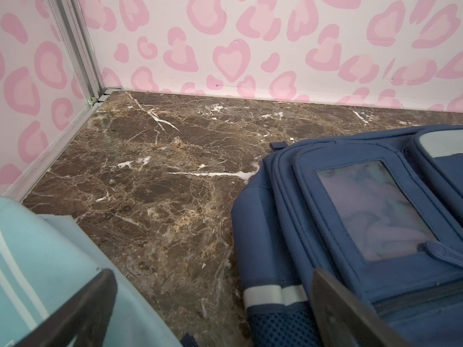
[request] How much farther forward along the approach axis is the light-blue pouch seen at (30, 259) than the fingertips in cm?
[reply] 3.1 centimetres ahead.
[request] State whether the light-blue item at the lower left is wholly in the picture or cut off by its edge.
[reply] Cut off by the edge.
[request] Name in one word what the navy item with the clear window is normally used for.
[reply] Carrying
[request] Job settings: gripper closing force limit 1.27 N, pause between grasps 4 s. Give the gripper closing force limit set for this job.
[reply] The gripper closing force limit is 1.27 N.
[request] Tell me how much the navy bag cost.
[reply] The photo doesn't show what the bag cost, so I can't tell.
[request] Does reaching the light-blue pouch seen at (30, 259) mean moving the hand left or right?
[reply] I'm going with left.
